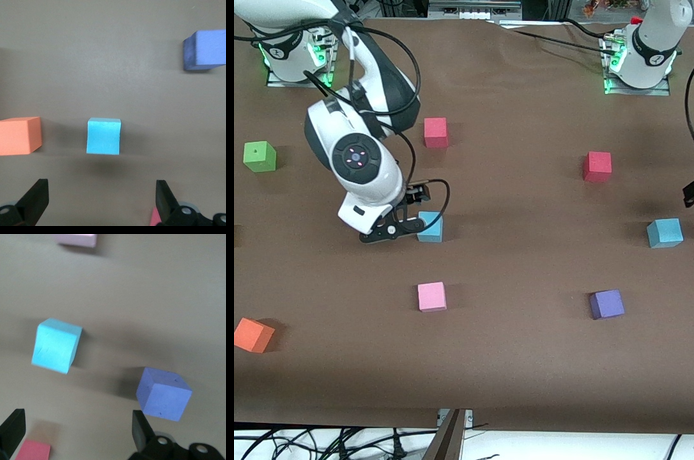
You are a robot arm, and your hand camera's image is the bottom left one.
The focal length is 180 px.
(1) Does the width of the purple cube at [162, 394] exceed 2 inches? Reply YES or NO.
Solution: YES
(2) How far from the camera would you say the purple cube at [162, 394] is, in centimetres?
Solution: 28 centimetres
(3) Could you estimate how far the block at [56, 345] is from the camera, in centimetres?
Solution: 27 centimetres
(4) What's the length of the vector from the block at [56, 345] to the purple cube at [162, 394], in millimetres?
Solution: 180 millimetres
